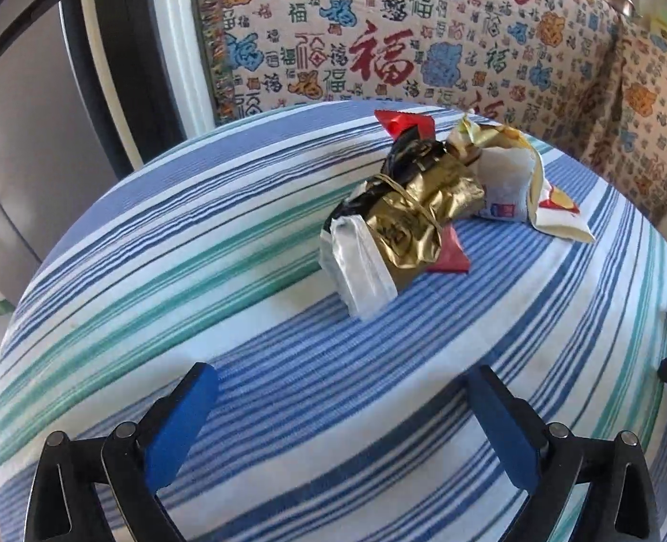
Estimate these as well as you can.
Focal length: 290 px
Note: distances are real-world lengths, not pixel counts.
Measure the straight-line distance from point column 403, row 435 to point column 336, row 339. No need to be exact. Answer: About 4 cm apart.
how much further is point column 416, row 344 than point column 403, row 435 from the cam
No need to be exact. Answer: Around 2 cm, I think.
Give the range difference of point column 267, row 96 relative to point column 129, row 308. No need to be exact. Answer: 30 cm, approximately.
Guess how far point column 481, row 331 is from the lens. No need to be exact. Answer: 11 cm.
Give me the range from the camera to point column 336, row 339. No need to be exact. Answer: Point column 336, row 339 sits about 11 cm away.
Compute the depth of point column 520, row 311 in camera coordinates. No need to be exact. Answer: I'd estimate 11 cm.
